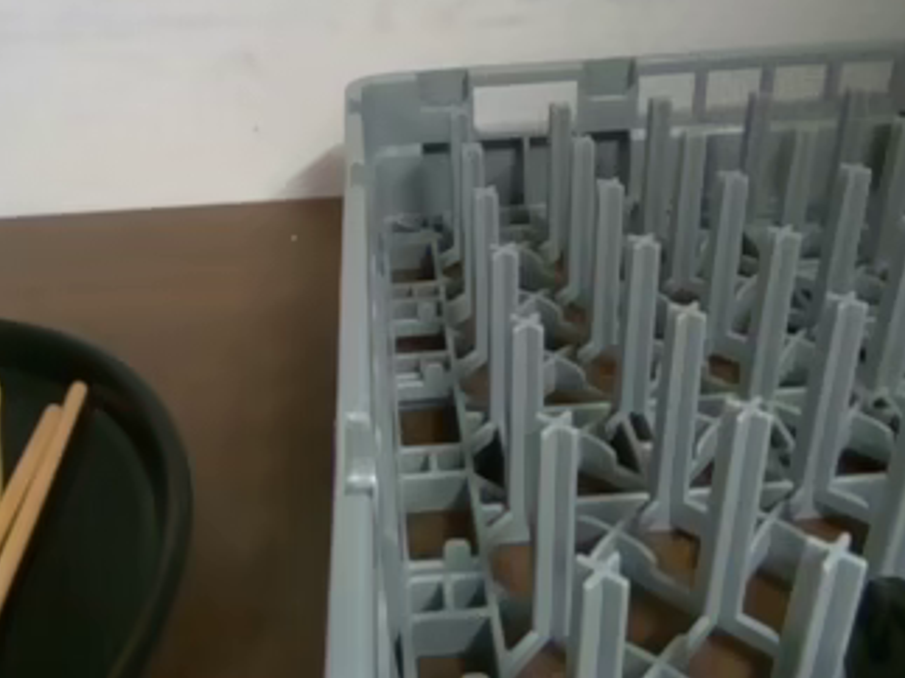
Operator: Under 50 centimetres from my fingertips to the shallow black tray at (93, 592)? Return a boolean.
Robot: true
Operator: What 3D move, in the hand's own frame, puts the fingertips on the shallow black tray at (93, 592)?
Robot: left 11.4 centimetres, down 16.0 centimetres, forward 17.4 centimetres
